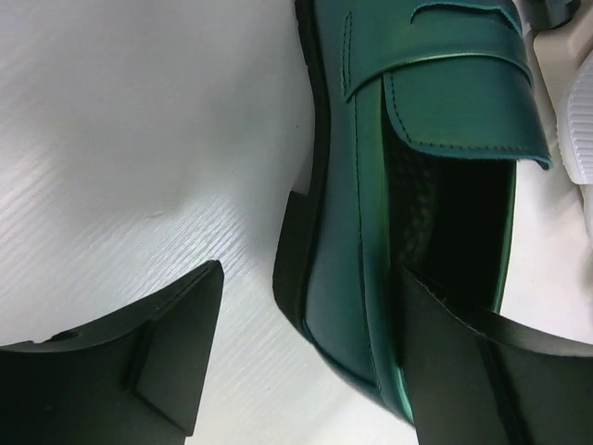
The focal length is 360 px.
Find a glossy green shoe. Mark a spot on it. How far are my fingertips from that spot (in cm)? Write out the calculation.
Where the fingertips would meet: at (303, 269), depth ≈ 14.9 cm
Glossy green shoe: at (427, 120), depth ≈ 10.9 cm
Forward = object depth − fingertip depth = 10.9 − 14.9 = -4.0 cm
Right of the fingertips ≈ 3.7 cm
Down from the fingertips ≈ -5.0 cm
Distance = √(forward² + right² + down²) = √((-4.0)² + 3.7² + (-5.0)²) = 7.4 cm
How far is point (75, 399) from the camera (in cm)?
5.7
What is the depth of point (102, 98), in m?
0.143
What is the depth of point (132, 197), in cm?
16.1
